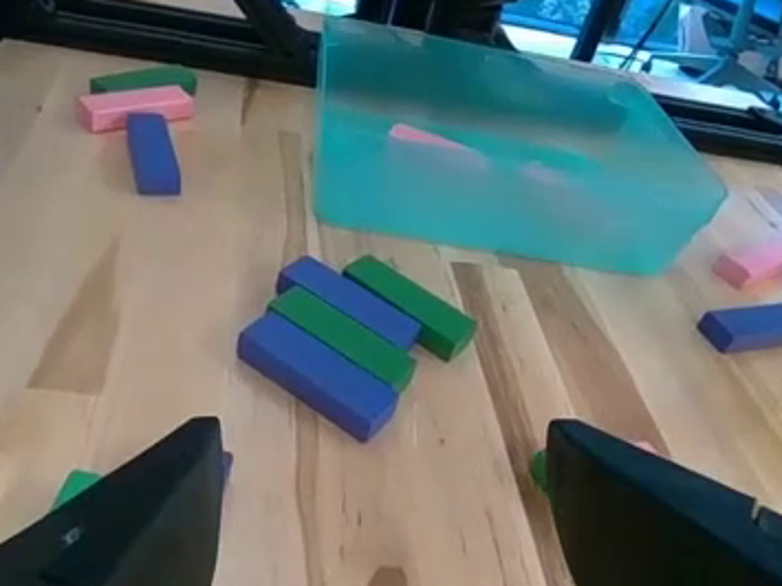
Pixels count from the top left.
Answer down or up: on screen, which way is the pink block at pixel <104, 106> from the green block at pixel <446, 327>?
Up

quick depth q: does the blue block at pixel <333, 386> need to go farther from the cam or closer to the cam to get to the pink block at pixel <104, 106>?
Farther

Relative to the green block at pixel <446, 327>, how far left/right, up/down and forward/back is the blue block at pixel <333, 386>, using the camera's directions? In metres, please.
Left by 0.057 metres, down by 0.026 metres and back by 0.048 metres

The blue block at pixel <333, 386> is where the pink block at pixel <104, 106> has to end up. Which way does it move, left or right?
Right

